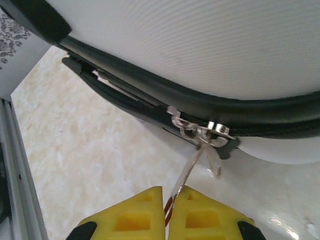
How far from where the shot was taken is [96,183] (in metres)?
0.245

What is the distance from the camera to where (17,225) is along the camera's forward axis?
27.8 cm

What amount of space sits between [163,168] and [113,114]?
113 mm

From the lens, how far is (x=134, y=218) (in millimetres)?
72

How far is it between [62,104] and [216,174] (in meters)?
0.304

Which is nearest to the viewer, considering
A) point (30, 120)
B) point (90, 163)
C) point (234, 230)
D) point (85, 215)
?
point (234, 230)

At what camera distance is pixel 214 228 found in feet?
0.199

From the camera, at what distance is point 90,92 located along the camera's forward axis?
0.339 meters

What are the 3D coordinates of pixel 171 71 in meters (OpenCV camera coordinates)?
(0.004, -0.016, 0.071)

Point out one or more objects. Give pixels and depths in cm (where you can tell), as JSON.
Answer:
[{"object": "rail", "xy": [10, 165], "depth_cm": 37.0}, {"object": "luggage", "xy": [206, 40]}]

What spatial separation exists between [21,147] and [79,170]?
0.191 metres

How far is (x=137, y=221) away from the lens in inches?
2.85

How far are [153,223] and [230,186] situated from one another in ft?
0.392

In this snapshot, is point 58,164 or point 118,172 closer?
point 118,172

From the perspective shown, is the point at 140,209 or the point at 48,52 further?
the point at 48,52

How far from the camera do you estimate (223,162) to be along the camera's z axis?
0.585 ft

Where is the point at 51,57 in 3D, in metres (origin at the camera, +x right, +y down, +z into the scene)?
(-0.255, -0.147, 0.502)

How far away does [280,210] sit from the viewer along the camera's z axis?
0.143m
